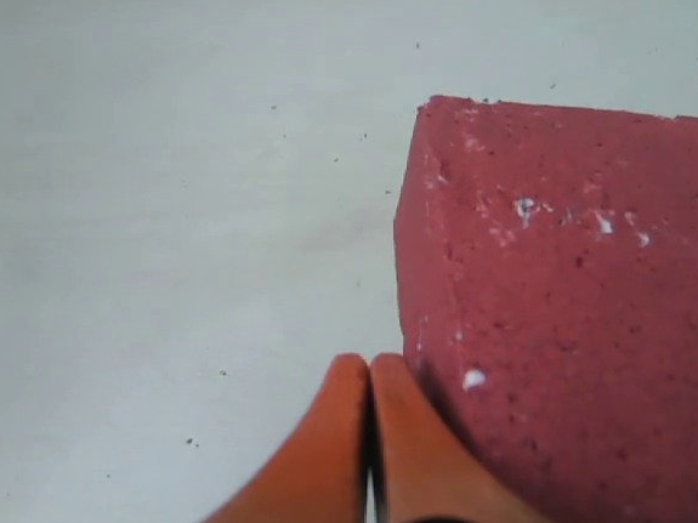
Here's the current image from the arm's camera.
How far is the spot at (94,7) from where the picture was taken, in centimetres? 35.0 cm.
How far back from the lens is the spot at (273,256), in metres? I'd say 0.271 m.
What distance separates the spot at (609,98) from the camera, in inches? Somewhere near 11.8 in.
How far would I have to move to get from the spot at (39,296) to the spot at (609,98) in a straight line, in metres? It comes to 0.287 m.
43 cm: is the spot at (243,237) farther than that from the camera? no
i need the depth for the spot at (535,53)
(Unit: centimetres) Roughly 31.4 cm from the viewpoint.
